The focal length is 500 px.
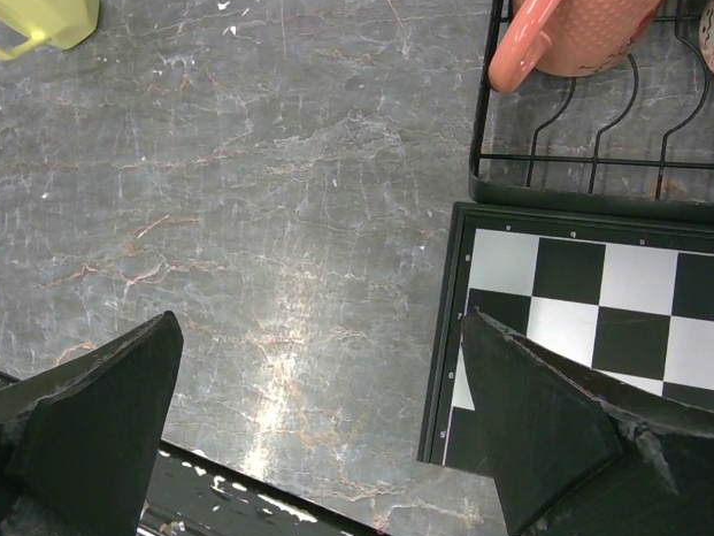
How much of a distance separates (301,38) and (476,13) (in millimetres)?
130

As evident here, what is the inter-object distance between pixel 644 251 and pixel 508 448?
0.706 feet

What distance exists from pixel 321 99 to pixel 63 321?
0.284 metres

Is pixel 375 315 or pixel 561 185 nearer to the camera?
pixel 561 185

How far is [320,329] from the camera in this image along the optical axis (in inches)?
14.07

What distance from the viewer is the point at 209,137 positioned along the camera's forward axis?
0.391 m

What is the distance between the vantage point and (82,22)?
1.323ft

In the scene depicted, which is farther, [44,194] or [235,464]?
[44,194]

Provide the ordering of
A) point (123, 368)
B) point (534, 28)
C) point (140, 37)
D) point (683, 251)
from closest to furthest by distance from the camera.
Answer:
point (123, 368) → point (534, 28) → point (683, 251) → point (140, 37)

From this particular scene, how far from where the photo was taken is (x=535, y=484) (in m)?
0.100

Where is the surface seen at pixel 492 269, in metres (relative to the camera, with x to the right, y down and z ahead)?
(0.080, 0.001, 0.299)

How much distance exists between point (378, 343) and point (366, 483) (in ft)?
0.315

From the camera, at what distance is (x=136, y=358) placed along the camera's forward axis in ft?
0.363

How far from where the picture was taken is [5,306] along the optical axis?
42.3 centimetres

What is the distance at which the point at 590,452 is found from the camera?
0.080 meters

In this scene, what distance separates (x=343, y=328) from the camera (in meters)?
0.354

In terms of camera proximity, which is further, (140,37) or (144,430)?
(140,37)

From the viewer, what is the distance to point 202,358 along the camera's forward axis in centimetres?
37.6

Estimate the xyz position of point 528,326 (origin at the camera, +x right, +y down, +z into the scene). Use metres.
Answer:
(0.098, 0.033, 0.292)

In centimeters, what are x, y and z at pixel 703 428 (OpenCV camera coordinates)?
(4.4, 2.1, 6.6)

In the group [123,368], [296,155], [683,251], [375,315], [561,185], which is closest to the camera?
[123,368]

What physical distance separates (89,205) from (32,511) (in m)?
0.396

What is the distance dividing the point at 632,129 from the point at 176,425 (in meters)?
0.374
